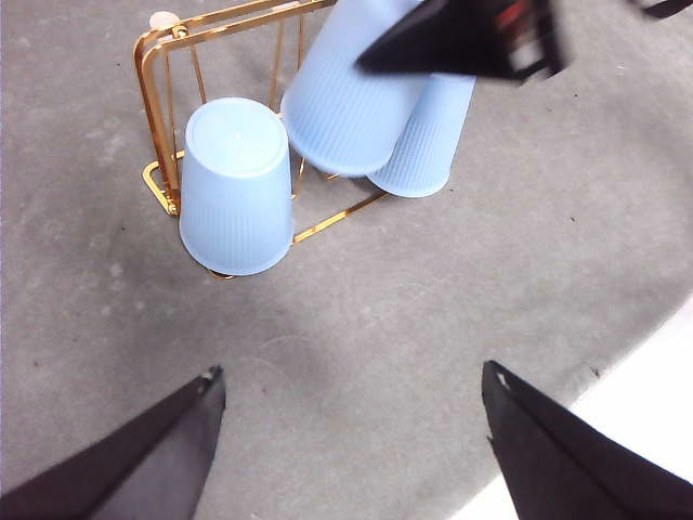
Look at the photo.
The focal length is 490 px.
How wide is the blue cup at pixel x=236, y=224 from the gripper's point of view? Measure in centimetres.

That'd be about 6.6 centimetres.

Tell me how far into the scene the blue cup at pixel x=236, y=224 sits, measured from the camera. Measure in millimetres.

It's 306 millimetres away.

